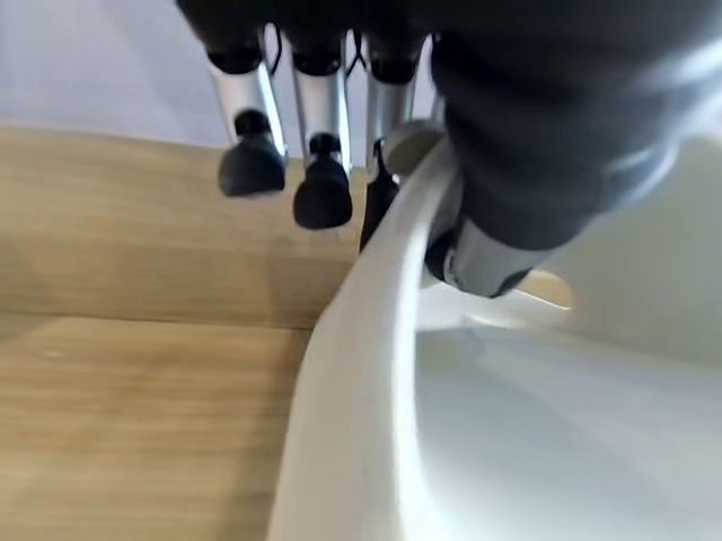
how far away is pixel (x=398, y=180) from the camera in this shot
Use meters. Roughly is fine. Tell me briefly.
Measured from the camera, pixel (x=398, y=180) is 0.11 meters away.

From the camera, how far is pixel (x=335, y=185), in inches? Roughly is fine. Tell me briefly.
Measured from the camera, pixel (x=335, y=185) is 5 inches away.

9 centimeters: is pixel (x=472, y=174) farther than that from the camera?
no

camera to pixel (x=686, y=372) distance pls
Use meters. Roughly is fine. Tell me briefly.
From the lens, pixel (x=686, y=372) is about 0.17 meters away.

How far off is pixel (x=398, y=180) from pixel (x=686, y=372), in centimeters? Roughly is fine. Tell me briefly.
Measured point to point, pixel (x=686, y=372) and pixel (x=398, y=180) are 17 centimeters apart.

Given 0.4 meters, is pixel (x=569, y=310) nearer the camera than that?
yes

